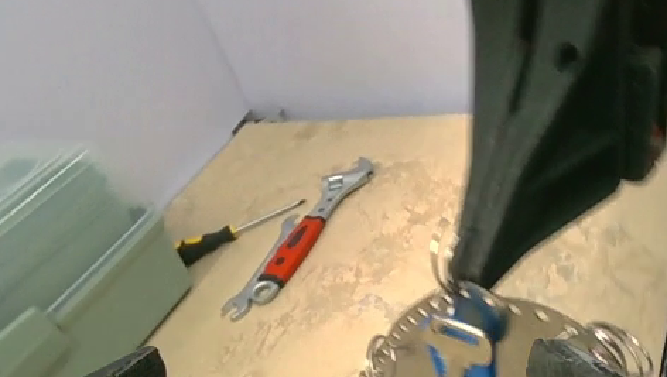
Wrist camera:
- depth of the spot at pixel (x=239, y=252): 77.6 centimeters
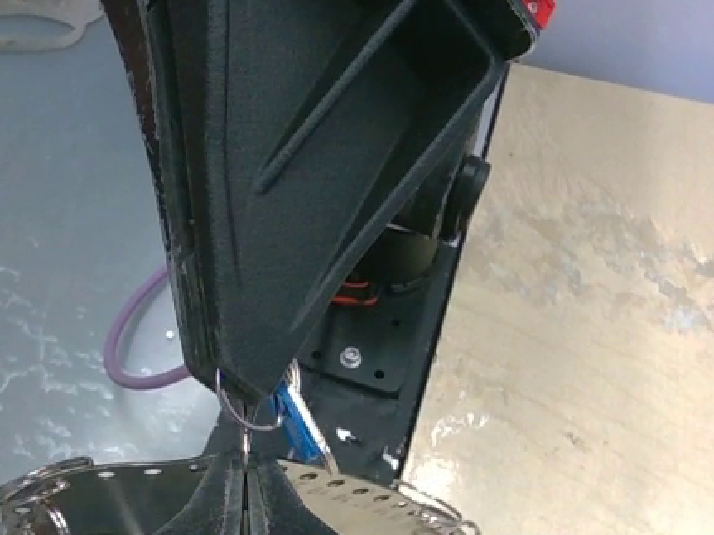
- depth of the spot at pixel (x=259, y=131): 12.8 centimeters
